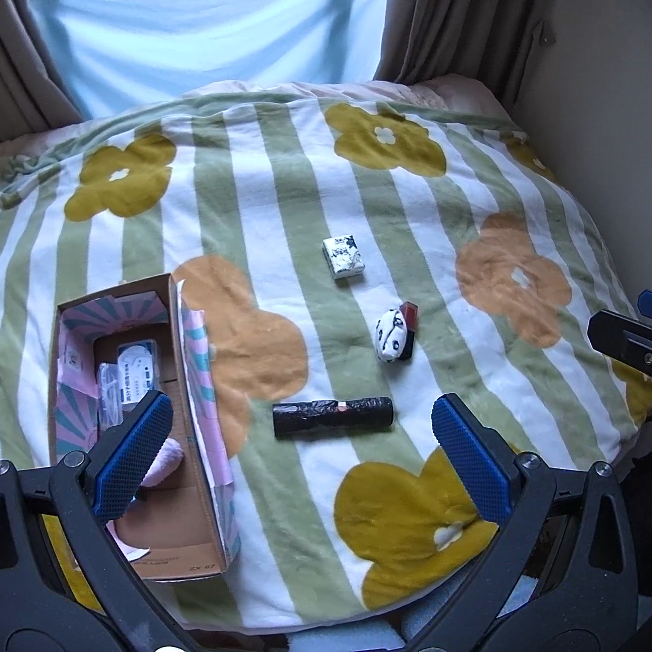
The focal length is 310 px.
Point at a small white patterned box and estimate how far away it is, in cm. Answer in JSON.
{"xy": [341, 252], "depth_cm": 45.4}
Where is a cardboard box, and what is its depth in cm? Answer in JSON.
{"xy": [184, 526], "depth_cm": 26.9}
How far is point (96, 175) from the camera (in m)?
0.515
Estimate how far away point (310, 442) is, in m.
0.347
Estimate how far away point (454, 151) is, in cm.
56.0
